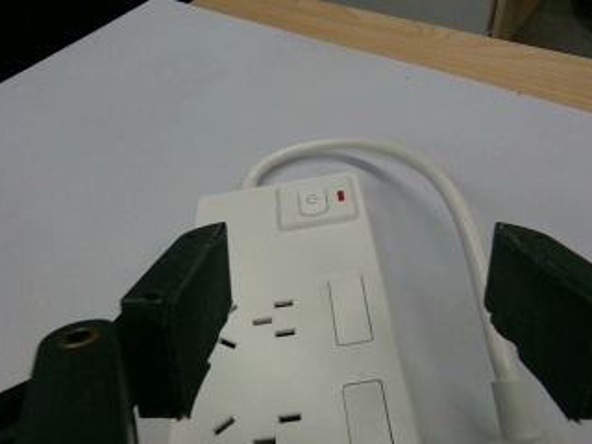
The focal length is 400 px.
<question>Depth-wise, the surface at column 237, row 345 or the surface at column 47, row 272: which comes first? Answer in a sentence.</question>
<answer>For the surface at column 237, row 345 versus the surface at column 47, row 272, closer to the camera is the surface at column 237, row 345.</answer>
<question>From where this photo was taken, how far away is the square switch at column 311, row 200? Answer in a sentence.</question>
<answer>In camera coordinates, the square switch at column 311, row 200 has a depth of 19.2 cm.</answer>
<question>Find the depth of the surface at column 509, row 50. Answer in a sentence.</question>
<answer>In this image, the depth of the surface at column 509, row 50 is roughly 31.8 cm.</answer>
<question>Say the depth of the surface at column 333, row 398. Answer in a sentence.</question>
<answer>From the look of it, the surface at column 333, row 398 is 13.7 cm from the camera.</answer>
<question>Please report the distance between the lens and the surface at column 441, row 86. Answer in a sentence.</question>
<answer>The distance from the camera to the surface at column 441, row 86 is 27.2 cm.</answer>
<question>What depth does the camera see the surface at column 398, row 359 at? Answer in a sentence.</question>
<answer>The camera is separated from the surface at column 398, row 359 by 14.0 cm.</answer>
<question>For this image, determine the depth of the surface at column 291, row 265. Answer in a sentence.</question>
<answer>The depth of the surface at column 291, row 265 is 17.4 cm.</answer>
